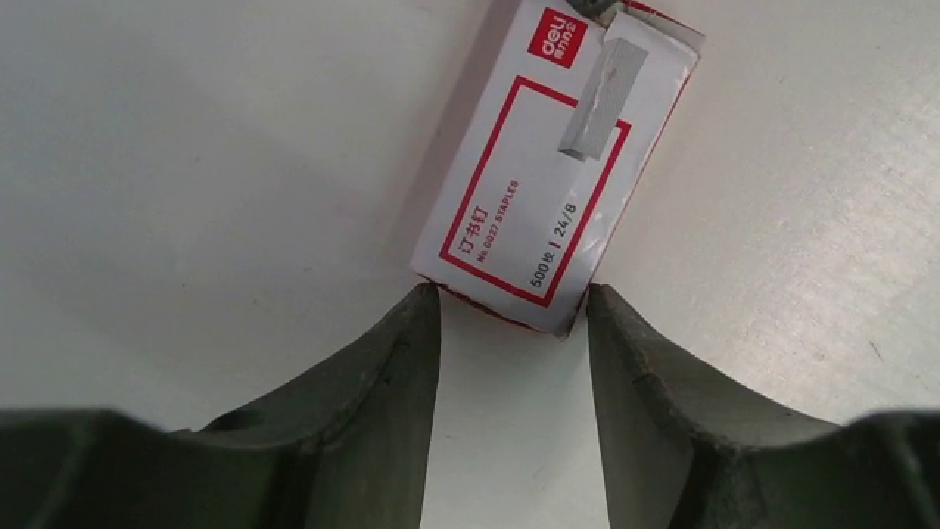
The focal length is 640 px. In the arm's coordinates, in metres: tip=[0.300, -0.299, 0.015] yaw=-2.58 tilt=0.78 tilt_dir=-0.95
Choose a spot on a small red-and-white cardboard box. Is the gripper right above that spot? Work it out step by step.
Small red-and-white cardboard box: at (588, 78)
Spot straight below the gripper: (513, 298)
Offset right in the picture ~ 0.016 m
Offset up in the picture ~ 0.049 m
Picture right, in the arm's axes = (cos(yaw), sin(yaw)) = (cos(-2.58), sin(-2.58)) = (-0.846, -0.533)
Picture up, in the arm's axes = (-sin(yaw), cos(yaw)) = (0.533, -0.846)
Move = offset right * picture right + offset up * picture up = 0.016 * (-0.846, -0.533) + 0.049 * (0.533, -0.846) = (0.013, -0.050) m
Goal = tip + move = (0.300, -0.299) + (0.013, -0.050) = (0.313, -0.349) m
Distance to move = sqrt(0.013**2 + (-0.050)**2) = 0.052 m
Lined up (within 0.02 m)? 0.052 >= 0.02, so no
